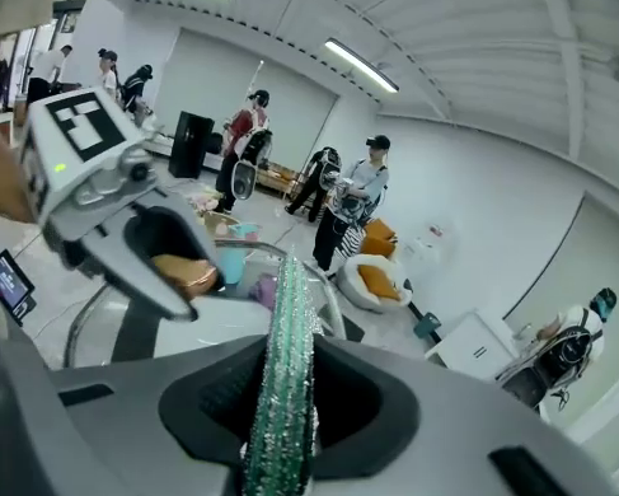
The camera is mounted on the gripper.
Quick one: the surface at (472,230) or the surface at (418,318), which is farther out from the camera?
the surface at (418,318)
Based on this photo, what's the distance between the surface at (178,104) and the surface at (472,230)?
5.55 meters
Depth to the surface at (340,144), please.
4.10 meters
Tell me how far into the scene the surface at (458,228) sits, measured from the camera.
2.28 meters
